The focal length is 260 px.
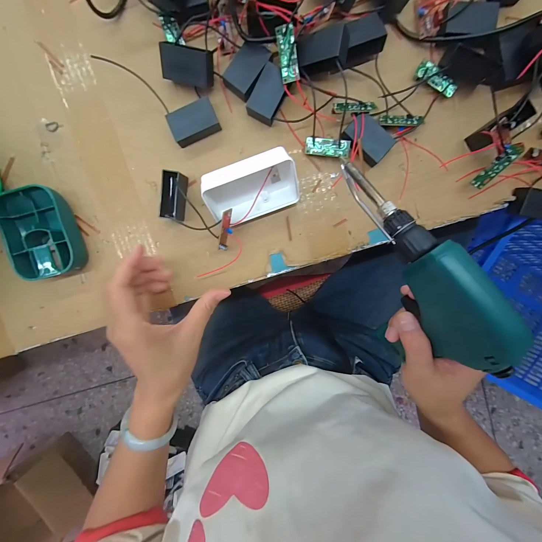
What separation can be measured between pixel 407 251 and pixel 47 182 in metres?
0.368

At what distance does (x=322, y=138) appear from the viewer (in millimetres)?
272

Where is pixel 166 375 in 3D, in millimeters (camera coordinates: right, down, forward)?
(-98, 99, 244)

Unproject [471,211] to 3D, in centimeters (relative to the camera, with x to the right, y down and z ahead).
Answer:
(22.0, -6.5, 28.6)

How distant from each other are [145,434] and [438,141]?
1.433 feet

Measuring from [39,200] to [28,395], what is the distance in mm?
1317

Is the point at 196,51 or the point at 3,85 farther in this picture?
the point at 3,85

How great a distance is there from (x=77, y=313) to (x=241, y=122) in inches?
11.31

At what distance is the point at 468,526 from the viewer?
0.586 ft

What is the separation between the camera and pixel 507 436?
1.125 metres

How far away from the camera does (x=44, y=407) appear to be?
1106mm

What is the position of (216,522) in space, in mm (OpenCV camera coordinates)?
(-38, 173, 179)

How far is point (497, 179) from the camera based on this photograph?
28.4 centimetres

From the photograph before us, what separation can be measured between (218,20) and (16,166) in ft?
0.875

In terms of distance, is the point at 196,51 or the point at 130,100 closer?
the point at 196,51

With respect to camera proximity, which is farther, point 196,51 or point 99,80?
point 99,80

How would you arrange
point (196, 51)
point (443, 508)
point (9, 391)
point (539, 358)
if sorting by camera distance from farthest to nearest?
point (9, 391)
point (539, 358)
point (196, 51)
point (443, 508)

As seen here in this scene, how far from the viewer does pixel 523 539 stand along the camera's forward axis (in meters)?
0.192

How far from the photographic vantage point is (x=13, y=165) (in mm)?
285

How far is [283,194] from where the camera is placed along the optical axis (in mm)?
280

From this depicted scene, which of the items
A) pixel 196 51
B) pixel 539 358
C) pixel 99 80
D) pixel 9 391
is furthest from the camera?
pixel 9 391

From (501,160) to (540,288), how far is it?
1175mm

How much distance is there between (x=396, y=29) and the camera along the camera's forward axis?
0.879 feet
